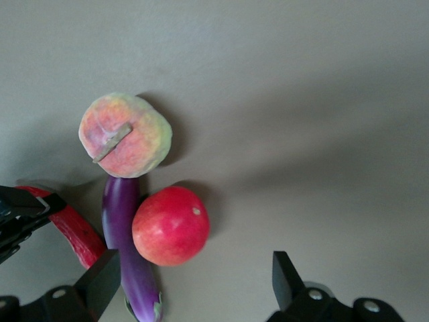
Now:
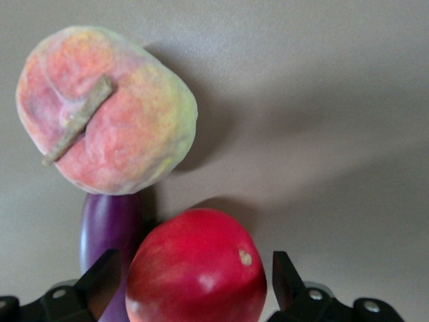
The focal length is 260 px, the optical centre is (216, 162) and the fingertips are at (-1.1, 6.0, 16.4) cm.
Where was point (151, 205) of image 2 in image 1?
[144, 185]
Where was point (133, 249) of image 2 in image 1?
[136, 208]
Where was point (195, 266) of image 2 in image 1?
[170, 214]
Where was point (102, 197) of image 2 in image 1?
[118, 179]
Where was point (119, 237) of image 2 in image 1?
[127, 202]
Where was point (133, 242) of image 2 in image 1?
[135, 205]
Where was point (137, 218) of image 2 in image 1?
[137, 192]
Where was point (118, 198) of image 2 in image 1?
[126, 181]
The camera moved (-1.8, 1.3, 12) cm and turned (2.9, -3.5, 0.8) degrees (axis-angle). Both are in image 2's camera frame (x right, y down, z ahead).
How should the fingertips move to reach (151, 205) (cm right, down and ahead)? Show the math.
In image 1: (144, 185)
Lens distortion: small
Corrected for the turn = (144, 185) rotated by (-2.9, 3.5, -0.8) degrees = (161, 199)
Disparity in x = 161 - 151 = 10 px
Pixels from centre = 161 - 216 = -55 px
Depth = (focal length * move right - pixels from centre * move ahead) / disparity = (260 * (-1.8) - (-55) * 12) / 10 = (-468 - (-660)) / 10 = 192 / 10 = 19.2 cm
Right of the camera = (x - centre x) * depth / focal length = (151 - 216) * 19.2 / 260 = -4.8 cm
Down from the camera = (y - centre y) * depth / focal length = (205 - 162) * 19.2 / 260 = 3.2 cm
From the fingertips = (right, down, depth) - fingertips = (-4.8, 3.2, 19.2) - (-1.1, 6.0, 16.4) = (-3.7, -2.8, 2.8) cm
Between the fingers? no
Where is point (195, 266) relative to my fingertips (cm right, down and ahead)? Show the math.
In image 1: (170, 214)
Lens distortion: small
Corrected for the turn = (170, 214) rotated by (-2.9, 3.5, -0.8) degrees = (187, 228)
Disparity in y = 228 - 266 = -38 px
Pixels from centre = 228 - 162 = 66 px
Depth = (focal length * move down - pixels from centre * move ahead) / disparity = (260 * 1.3 - 66 * 12) / (-38) = (338 - 792) / (-38) = -454 / (-38) = 11.9 cm
Right of the camera = (x - centre x) * depth / focal length = (195 - 216) * 11.9 / 260 = -1.0 cm
Down from the camera = (y - centre y) * depth / focal length = (266 - 162) * 11.9 / 260 = 4.8 cm
From the fingertips = (right, down, depth) - fingertips = (-1.0, 4.8, 11.9) - (-1.1, 6.0, 16.4) = (0.1, -1.2, -4.5) cm
Between the fingers? maybe
